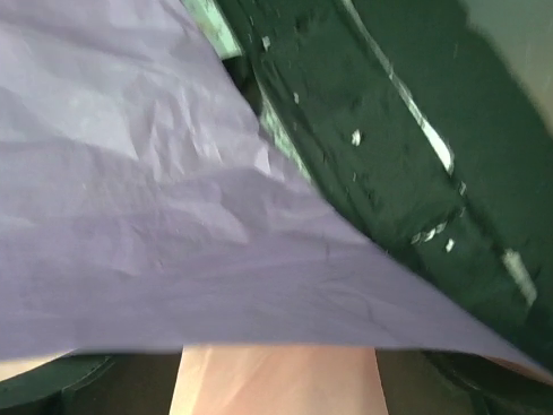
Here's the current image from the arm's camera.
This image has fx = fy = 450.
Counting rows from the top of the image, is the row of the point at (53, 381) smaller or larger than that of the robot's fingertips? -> larger
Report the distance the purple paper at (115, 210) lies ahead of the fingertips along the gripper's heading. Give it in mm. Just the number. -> 133
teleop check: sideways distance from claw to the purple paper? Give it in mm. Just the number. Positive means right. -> -112
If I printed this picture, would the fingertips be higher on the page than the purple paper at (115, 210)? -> no
